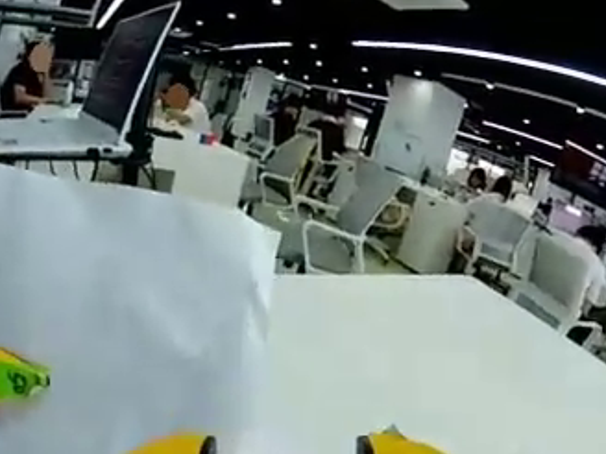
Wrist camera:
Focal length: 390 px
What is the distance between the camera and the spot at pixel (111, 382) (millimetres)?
151 millimetres.

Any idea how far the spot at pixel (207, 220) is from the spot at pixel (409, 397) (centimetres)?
33 centimetres.

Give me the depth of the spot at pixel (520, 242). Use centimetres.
309 centimetres.

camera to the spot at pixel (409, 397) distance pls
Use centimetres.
40 centimetres.

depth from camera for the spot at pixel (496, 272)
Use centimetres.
340 centimetres.

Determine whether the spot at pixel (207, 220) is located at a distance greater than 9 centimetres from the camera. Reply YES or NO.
YES.

